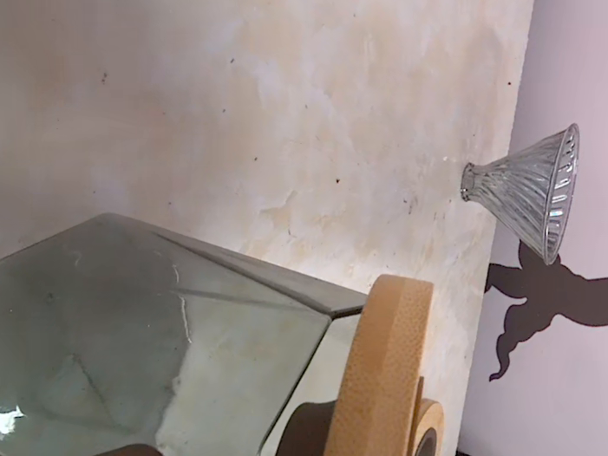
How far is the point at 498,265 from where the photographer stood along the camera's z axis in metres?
0.699

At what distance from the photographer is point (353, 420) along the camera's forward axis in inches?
3.50

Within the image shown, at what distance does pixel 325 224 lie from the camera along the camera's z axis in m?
0.312

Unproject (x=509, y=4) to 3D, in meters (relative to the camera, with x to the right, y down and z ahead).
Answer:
(0.191, -0.188, 0.540)

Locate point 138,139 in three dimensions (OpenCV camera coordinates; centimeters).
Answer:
(-5.2, -2.6, 20.0)

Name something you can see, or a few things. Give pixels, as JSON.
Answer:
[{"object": "grey glass carafe", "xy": [104, 328]}]

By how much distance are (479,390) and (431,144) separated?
402 millimetres

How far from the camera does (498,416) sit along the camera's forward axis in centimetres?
69.7

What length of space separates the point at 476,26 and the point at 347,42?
0.213 meters

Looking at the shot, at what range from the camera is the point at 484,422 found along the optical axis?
707 millimetres

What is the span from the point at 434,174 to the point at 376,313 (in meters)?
0.358

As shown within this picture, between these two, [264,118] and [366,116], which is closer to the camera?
[264,118]

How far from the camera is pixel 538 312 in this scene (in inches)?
26.50

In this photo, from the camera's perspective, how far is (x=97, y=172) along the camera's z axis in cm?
18.9

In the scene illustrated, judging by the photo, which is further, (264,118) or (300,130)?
(300,130)

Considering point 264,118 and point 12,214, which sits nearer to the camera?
point 12,214

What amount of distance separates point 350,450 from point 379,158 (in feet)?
0.924

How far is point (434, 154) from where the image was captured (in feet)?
1.429
